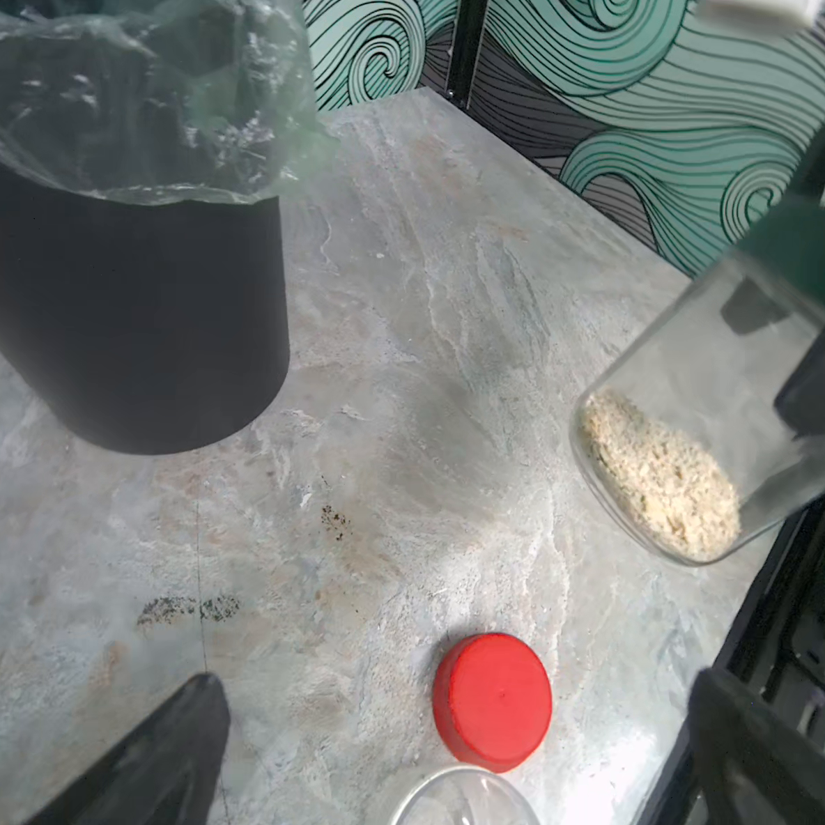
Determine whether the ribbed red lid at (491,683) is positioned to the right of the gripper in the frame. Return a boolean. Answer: True
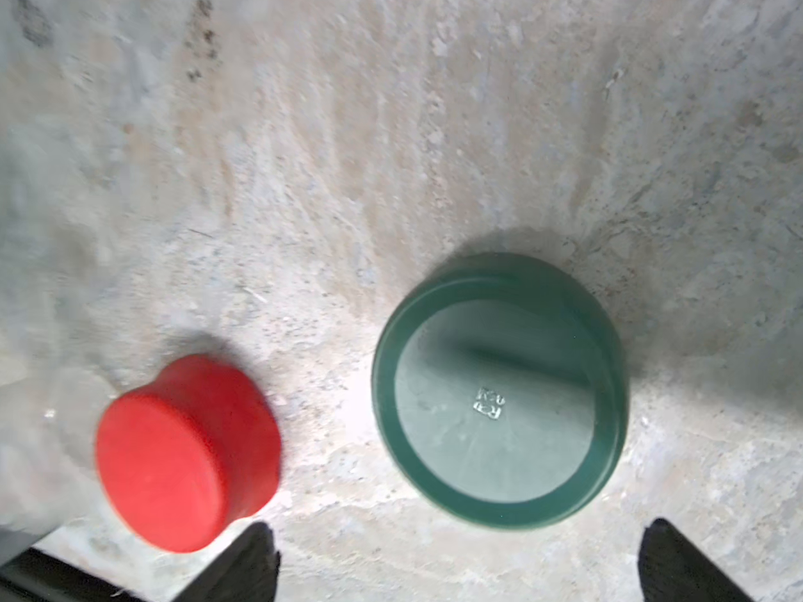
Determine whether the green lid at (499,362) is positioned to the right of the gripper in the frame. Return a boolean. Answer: True
